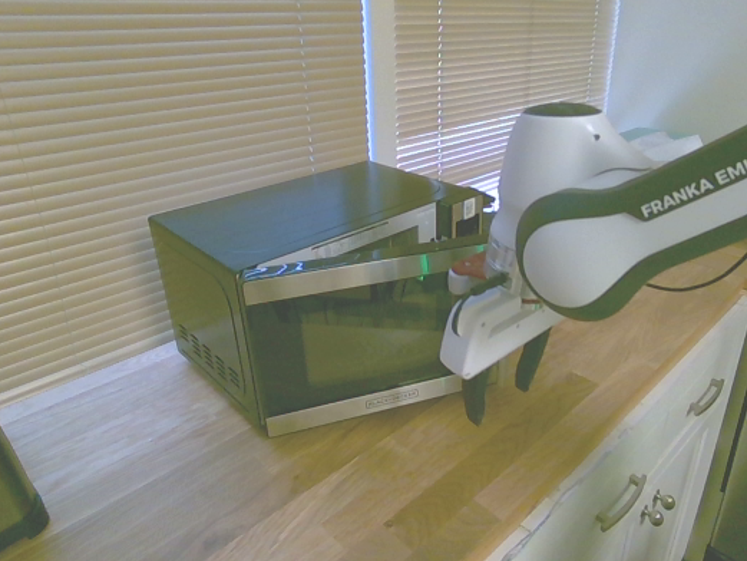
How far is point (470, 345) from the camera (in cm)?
53.4
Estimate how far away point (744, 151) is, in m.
0.33
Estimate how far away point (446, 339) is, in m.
0.55
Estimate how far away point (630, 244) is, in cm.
37.7
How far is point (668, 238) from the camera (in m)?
0.36
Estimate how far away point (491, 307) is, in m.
0.54
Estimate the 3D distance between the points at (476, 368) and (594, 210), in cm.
23.2
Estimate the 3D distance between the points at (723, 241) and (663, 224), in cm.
3.6
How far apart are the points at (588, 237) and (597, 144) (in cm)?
12.3
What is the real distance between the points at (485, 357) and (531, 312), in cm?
7.4
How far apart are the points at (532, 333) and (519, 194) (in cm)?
17.7
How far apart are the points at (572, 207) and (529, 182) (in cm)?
10.6
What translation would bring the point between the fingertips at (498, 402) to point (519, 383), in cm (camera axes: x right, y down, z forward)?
2.9, -1.7, 2.2
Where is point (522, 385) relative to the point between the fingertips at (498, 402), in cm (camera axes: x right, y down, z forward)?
3.2, -1.6, 1.9
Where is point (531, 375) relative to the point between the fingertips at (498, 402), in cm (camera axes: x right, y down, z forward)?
4.0, -3.1, 0.6
